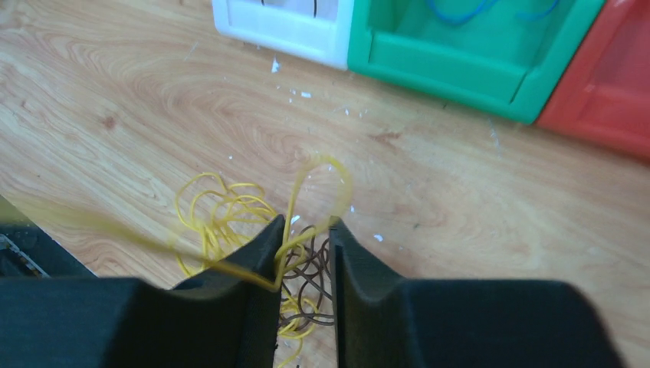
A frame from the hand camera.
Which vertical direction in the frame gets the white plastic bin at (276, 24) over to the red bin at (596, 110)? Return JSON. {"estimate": "down"}
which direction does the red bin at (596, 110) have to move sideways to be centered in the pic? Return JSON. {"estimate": "left"}
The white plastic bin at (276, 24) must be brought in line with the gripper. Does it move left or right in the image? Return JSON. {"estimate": "right"}
